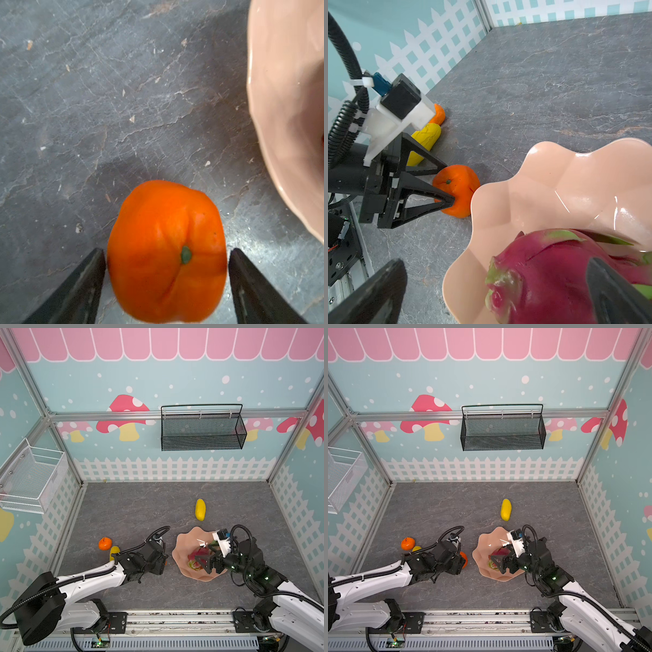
fingertips to the fruit bowl at pixel x=591, y=165 under 0.4m?

yes

The round orange at pixel x=461, y=189, left or right of the fingertips, and how much? [metres]

Roughly 0.047m left.

how far do the fingers have to go forward to get to the round orange at pixel x=461, y=189
[metres]

Estimated 0.168m.

Checking alignment with the ridged yellow mango at pixel x=426, y=138: does the arm go left or right?

The ridged yellow mango at pixel x=426, y=138? left.

Estimate how much forward motion is left before the fingertips draw level with the ridged yellow mango at pixel x=426, y=138. [metres]

0.343m from the fingertips.

